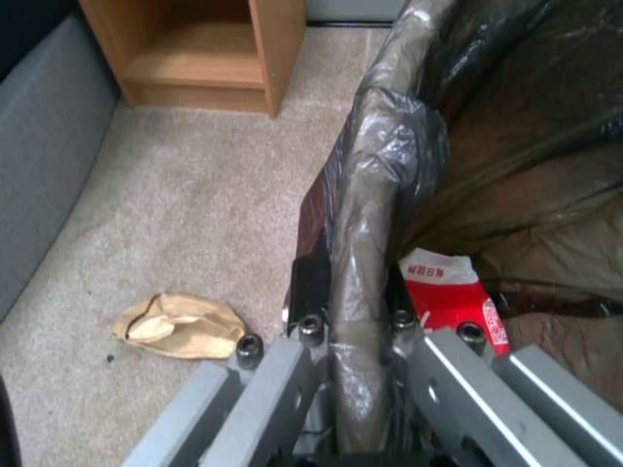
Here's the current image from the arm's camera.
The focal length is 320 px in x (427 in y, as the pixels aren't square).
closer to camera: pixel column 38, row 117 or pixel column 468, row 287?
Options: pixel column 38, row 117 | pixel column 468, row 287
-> pixel column 468, row 287
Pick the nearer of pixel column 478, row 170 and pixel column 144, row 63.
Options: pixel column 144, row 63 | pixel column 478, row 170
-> pixel column 478, row 170
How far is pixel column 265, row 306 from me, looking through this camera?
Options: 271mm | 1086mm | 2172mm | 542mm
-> 542mm
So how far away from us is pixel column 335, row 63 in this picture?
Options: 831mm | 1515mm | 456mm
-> 831mm
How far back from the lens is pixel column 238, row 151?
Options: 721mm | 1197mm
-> 721mm
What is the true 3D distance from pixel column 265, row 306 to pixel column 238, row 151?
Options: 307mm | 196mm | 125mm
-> 307mm
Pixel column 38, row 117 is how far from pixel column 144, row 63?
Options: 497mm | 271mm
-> 271mm
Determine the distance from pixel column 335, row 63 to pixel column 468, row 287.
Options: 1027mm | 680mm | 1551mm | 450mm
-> 680mm
